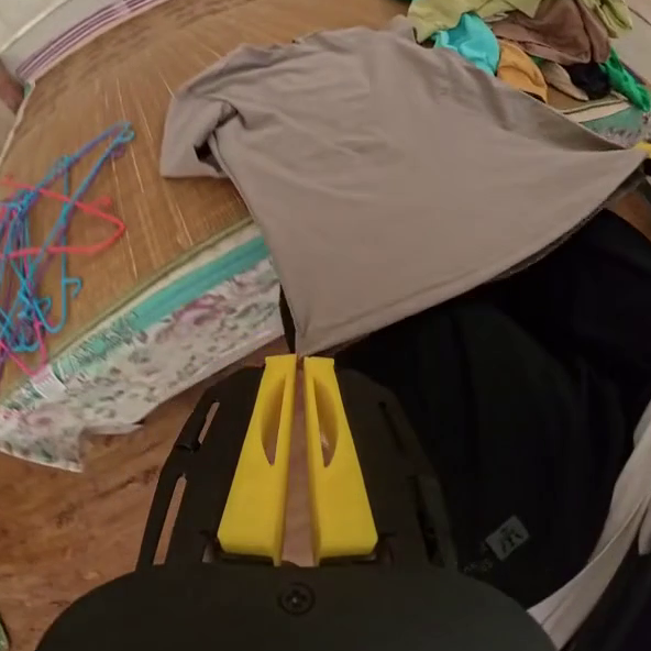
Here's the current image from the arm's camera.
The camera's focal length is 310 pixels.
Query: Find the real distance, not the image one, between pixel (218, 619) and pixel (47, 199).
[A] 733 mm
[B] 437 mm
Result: [A]
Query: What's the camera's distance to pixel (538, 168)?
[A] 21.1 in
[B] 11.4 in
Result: [B]
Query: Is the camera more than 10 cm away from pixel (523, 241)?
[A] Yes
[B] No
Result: [A]
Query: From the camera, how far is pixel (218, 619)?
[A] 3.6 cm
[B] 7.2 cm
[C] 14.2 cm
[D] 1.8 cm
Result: [A]
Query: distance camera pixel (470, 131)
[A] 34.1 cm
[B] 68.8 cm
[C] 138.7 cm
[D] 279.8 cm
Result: [A]
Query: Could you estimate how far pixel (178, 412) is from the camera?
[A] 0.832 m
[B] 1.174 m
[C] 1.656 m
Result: [A]
